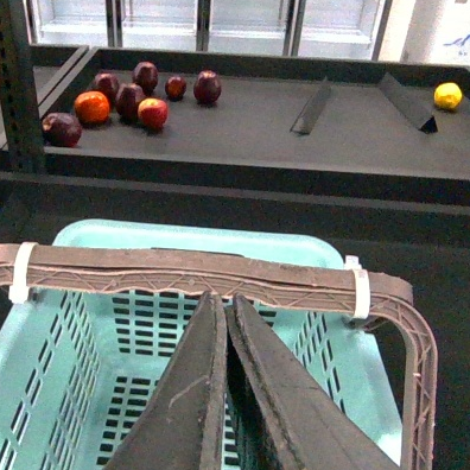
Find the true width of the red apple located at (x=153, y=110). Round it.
7 cm

